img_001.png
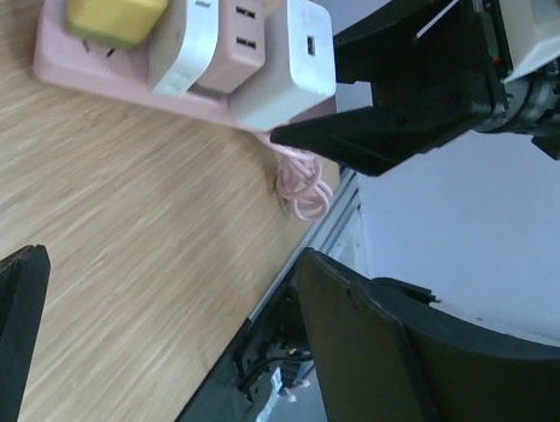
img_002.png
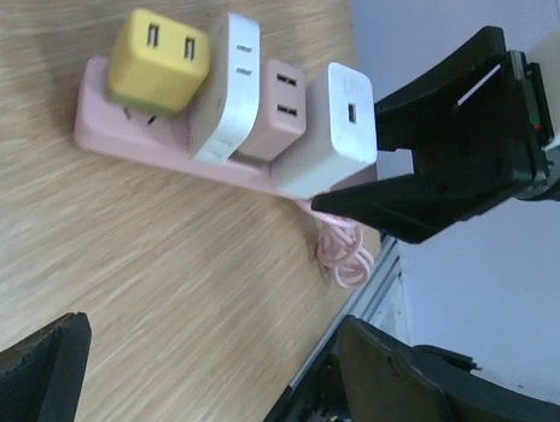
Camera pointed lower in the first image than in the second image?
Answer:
Yes.
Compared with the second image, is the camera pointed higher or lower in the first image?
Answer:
Lower.
